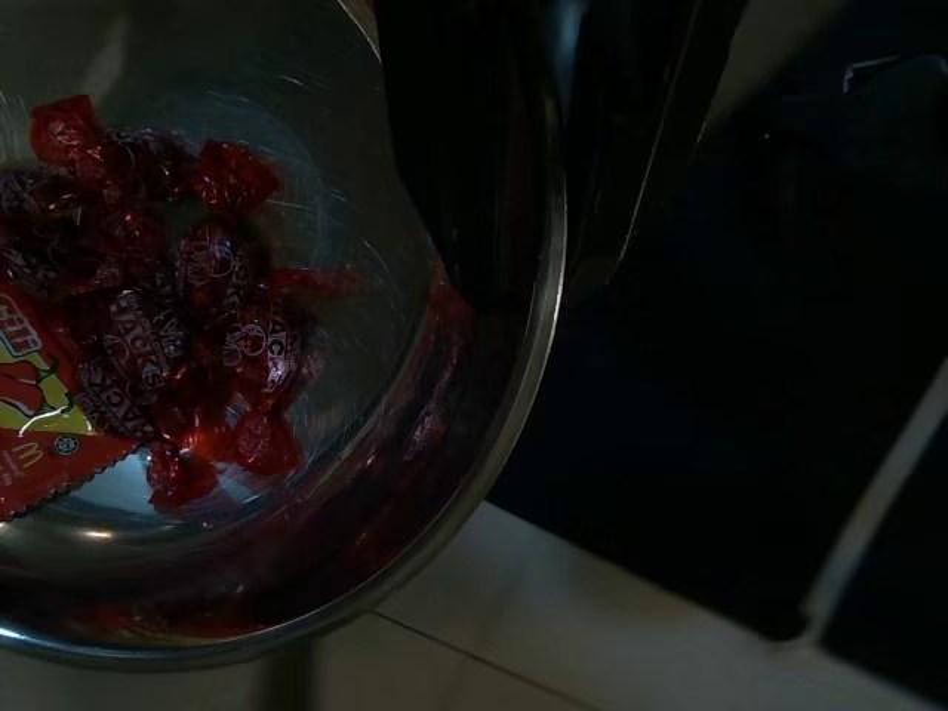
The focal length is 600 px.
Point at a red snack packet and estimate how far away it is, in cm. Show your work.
Location: (234, 181)
Opposite edges: (200, 155), (261, 202)
Apparent size = sqrt((261 - 200)**2 + (202 - 155)**2) = 77 px
Real size ~ 1.7 cm
Depth = focal length * real size / apparent size = 600 * 1.7 / 77 = 13.2 cm
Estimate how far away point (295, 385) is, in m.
0.14
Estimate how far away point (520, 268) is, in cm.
7.4
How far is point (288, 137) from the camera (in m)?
0.14
